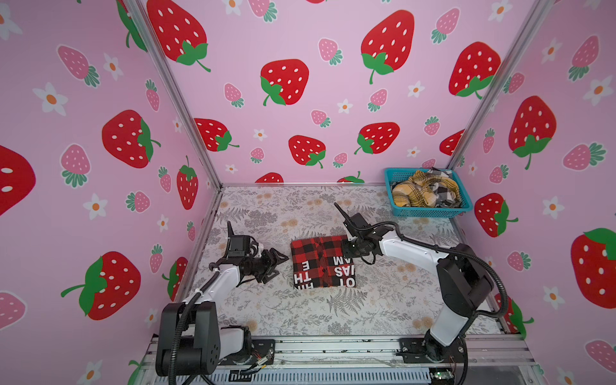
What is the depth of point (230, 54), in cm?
80.7
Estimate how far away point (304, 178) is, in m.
1.242
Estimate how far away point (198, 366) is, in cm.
41.3
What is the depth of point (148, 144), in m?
0.766
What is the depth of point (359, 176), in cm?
123.5
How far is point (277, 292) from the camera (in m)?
0.880
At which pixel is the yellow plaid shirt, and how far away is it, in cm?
(421, 190), 107.6 cm
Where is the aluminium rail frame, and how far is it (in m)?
(372, 360), 0.742 m
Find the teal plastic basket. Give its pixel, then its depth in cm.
(393, 175), 118.0 cm
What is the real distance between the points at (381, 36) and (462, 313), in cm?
83.4
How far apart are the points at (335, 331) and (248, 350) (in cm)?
28.6
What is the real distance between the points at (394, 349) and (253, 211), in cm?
80.0
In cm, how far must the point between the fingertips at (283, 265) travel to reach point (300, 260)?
7.8
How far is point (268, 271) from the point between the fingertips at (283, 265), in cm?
9.7
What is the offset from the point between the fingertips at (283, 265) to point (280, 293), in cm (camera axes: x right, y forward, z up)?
-0.9, 0.3, -10.8
